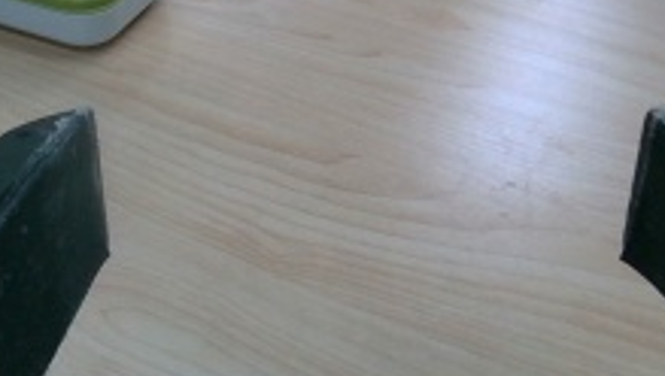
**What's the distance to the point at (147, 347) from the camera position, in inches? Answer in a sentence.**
The depth is 9.6 inches.

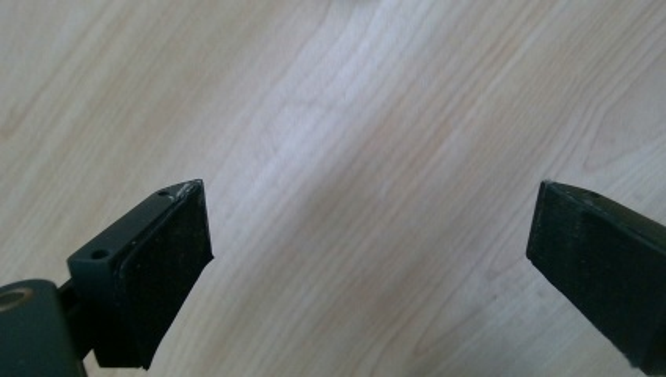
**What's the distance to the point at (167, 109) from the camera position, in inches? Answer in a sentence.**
The depth is 6.2 inches.

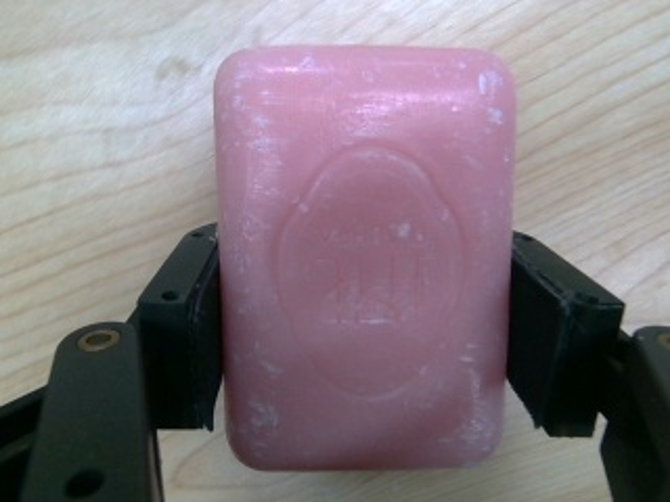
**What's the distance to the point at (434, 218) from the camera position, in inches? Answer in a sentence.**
The depth is 2.7 inches.

